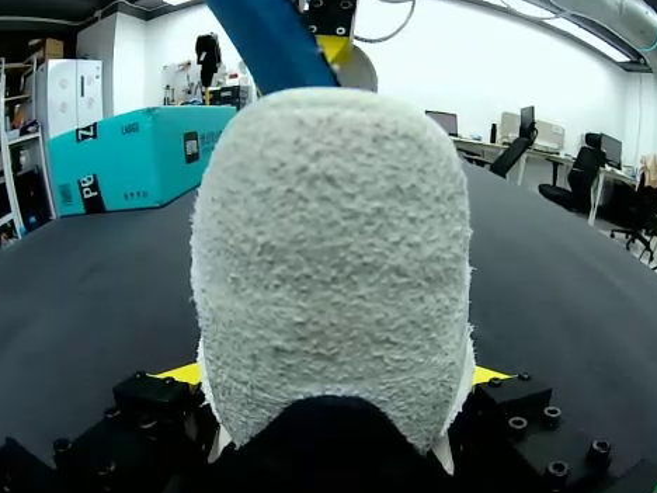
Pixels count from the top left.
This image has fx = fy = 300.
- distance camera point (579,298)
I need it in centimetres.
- 18.1 cm
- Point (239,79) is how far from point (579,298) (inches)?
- 135.4 in
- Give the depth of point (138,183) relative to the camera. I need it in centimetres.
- 38.4 cm
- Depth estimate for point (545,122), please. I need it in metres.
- 2.809 m
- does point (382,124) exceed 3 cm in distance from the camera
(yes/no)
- yes
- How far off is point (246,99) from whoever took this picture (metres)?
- 2.649 m
